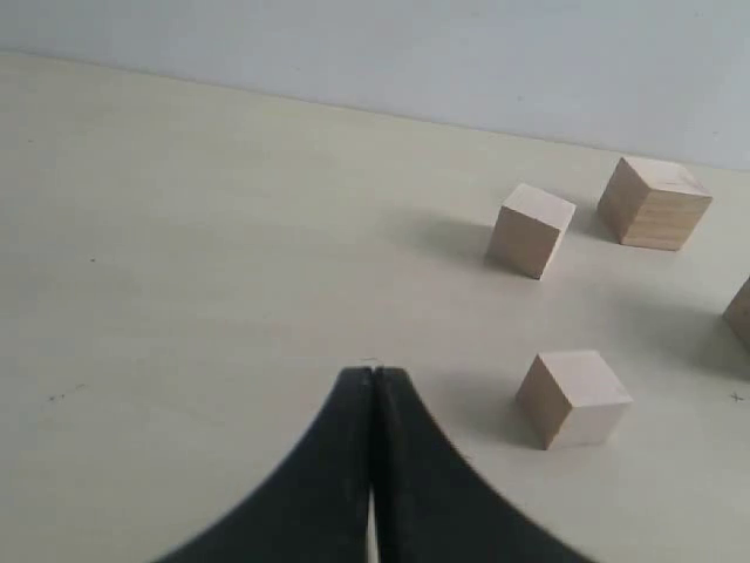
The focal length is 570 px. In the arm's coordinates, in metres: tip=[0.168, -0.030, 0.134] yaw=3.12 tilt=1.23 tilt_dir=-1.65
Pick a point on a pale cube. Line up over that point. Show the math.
Pale cube: at (533, 228)
Going straight down, the gripper lands: below the image
Offset right in the image ~ 0.147 m
Offset up in the image ~ 0.275 m
Image right, in the arm's axes = (cos(yaw), sin(yaw)) = (cos(3.12), sin(3.12)) = (-1.000, 0.022)
Image up, in the arm's axes = (-sin(yaw), cos(yaw)) = (-0.022, -1.000)
Move = offset right * image right + offset up * image up = 0.147 * (-1.000, 0.022) + 0.275 * (-0.022, -1.000) = (-0.153, -0.272) m
New position = tip + move = (0.168, -0.030) + (-0.153, -0.272) = (0.015, -0.302) m
Length of the move = sqrt((-0.153)**2 + (-0.272)**2) = 0.312 m
Lined up before the move (within 0.02 m)? 0.312 >= 0.02, so no
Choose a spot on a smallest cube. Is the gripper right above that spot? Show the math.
Smallest cube: at (573, 395)
Going straight down, the gripper lands: below the image
Offset right in the image ~ 0.132 m
Offset up in the image ~ 0.117 m
Image right, in the arm's axes = (cos(yaw), sin(yaw)) = (cos(3.12), sin(3.12)) = (-1.000, 0.022)
Image up, in the arm's axes = (-sin(yaw), cos(yaw)) = (-0.022, -1.000)
Move = offset right * image right + offset up * image up = 0.132 * (-1.000, 0.022) + 0.117 * (-0.022, -1.000) = (-0.135, -0.114) m
New position = tip + move = (0.168, -0.030) + (-0.135, -0.114) = (0.033, -0.144) m
Length of the move = sqrt((-0.135)**2 + (-0.114)**2) = 0.177 m
Lined up (within 0.02 m)? 0.177 >= 0.02, so no
